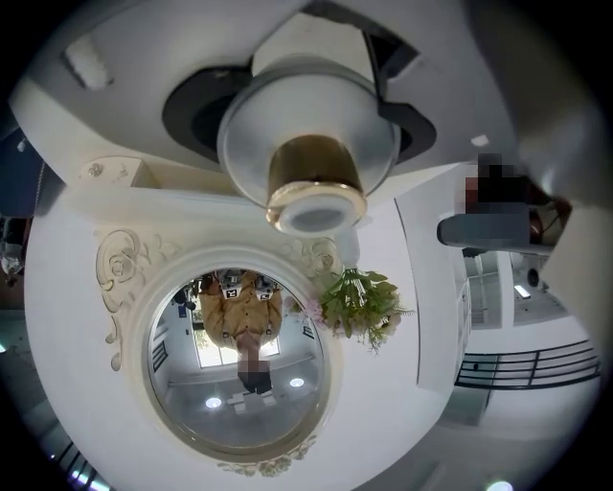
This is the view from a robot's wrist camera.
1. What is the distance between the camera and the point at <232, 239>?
around 31.3 centimetres
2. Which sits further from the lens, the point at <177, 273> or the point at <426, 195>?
the point at <426, 195>
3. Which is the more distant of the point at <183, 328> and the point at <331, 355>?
the point at <331, 355>
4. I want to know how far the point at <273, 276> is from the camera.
around 33.7 centimetres
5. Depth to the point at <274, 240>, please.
around 36.5 centimetres
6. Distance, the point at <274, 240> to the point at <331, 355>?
around 35.5 centimetres
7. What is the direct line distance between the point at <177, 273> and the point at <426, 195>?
around 118.8 centimetres
